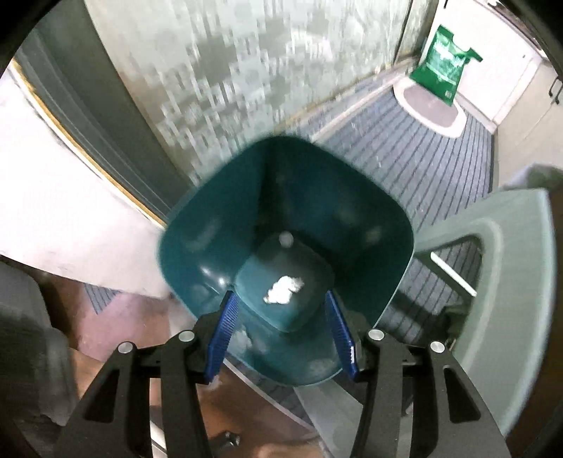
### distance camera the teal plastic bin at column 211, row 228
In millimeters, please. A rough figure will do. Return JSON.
{"answer_mm": 282}

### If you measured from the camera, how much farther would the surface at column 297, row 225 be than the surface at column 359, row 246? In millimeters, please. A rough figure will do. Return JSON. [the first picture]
{"answer_mm": 116}

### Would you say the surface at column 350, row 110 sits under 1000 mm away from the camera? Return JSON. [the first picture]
{"answer": true}

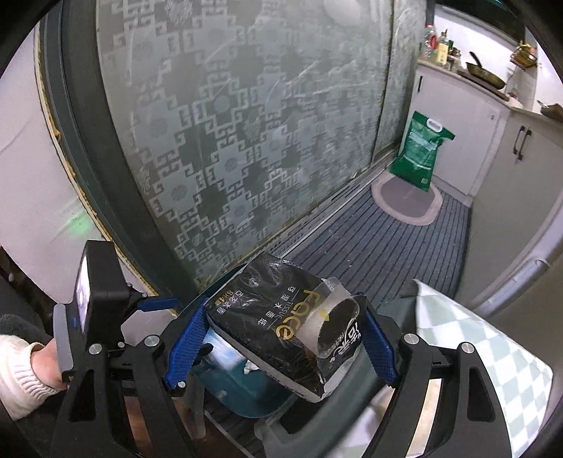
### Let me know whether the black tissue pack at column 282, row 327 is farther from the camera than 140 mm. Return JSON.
{"answer": false}

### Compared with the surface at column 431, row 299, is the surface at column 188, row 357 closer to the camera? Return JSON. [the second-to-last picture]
{"answer": true}

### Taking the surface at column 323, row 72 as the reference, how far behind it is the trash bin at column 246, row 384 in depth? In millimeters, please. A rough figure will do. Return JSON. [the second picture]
{"answer_mm": 78}

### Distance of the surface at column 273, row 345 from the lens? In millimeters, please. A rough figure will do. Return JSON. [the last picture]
{"answer_mm": 86}

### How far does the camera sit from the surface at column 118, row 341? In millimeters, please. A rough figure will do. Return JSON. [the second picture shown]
{"answer_mm": 117}

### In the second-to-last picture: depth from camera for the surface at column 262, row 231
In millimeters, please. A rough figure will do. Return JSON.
{"answer_mm": 454}

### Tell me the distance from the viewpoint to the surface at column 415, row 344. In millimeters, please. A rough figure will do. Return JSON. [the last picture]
{"answer_mm": 65}

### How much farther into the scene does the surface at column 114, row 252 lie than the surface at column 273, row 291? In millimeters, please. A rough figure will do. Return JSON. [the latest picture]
{"answer_mm": 32}

